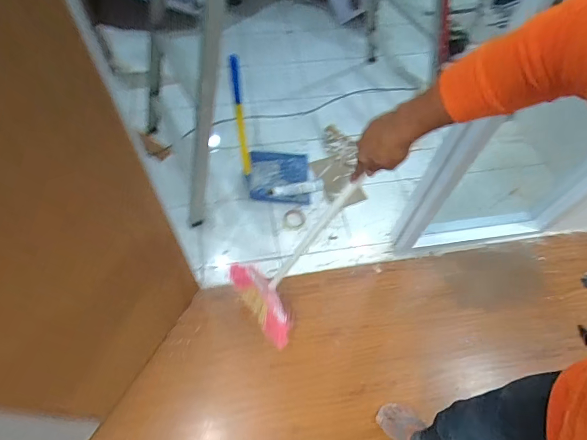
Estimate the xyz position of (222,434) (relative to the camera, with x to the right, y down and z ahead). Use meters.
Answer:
(-0.220, 0.668, 1.124)

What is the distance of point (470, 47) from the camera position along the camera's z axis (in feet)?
6.613

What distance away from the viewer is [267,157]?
1.655 m

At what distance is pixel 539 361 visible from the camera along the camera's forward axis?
1267 mm

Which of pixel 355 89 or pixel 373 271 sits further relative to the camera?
pixel 355 89

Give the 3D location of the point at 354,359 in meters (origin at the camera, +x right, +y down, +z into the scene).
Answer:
(0.212, 0.484, 1.254)

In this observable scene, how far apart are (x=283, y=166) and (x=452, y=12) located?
1373 millimetres

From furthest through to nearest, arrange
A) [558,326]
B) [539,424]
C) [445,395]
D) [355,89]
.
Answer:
[355,89] → [558,326] → [445,395] → [539,424]

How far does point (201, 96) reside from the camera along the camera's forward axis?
5.211ft

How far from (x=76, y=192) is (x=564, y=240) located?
5.772 feet

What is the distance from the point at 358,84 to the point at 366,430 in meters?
1.686

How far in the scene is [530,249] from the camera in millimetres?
1474

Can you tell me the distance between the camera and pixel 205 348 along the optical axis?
1.250 meters

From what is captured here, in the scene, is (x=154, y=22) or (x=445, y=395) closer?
(x=445, y=395)

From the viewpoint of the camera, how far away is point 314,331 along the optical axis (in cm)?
128.5

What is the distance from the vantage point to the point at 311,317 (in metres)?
1.304

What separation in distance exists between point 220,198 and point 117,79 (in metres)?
0.862

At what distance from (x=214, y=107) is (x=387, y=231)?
0.956 metres

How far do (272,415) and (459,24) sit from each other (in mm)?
2262

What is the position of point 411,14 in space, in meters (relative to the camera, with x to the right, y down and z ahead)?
(0.630, -1.103, 1.933)

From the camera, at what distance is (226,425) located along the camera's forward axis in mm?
1141

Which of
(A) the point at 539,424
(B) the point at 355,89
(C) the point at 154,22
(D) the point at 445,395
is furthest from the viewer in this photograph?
(B) the point at 355,89

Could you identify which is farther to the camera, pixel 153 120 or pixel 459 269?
pixel 153 120
